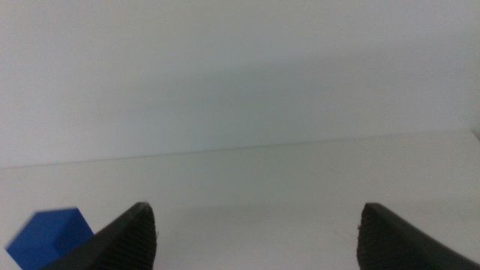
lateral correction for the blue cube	18.6 cm to the left
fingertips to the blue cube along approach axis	18.2 cm
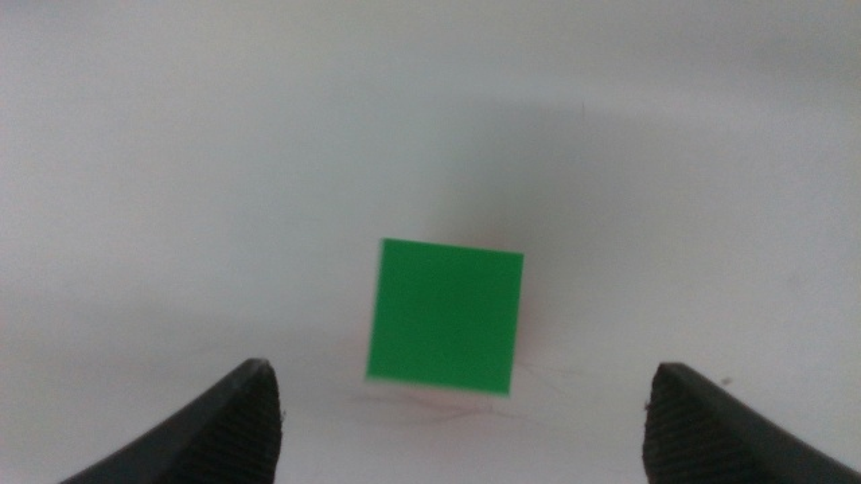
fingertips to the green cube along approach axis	8.4 cm
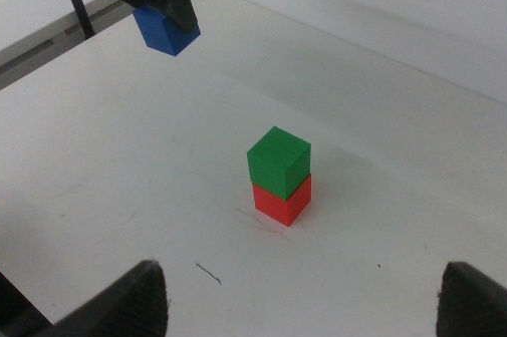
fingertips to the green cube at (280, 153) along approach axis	35.7 cm
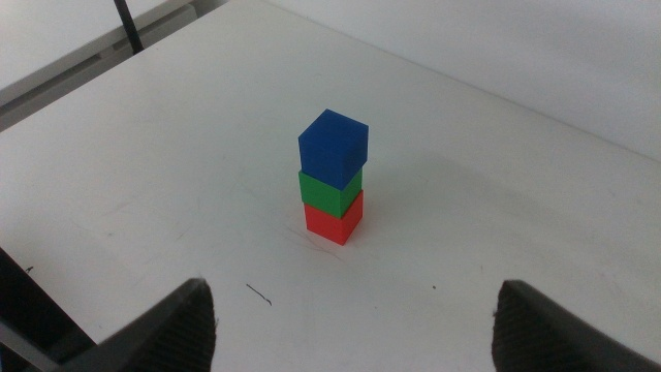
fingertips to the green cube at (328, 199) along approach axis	35.6 cm
